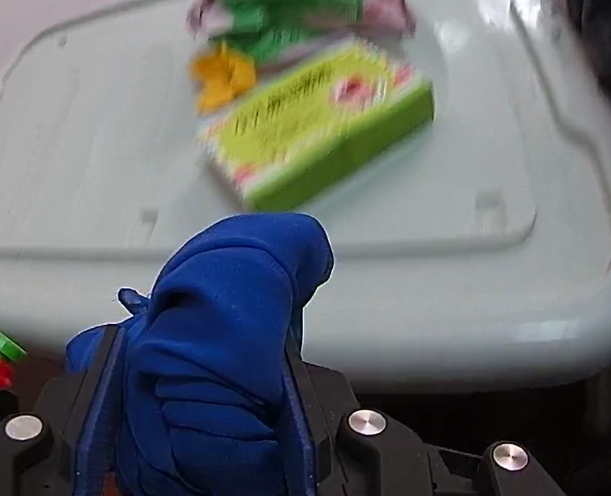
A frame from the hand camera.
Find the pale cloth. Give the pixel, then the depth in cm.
I can't find the pale cloth in this picture.
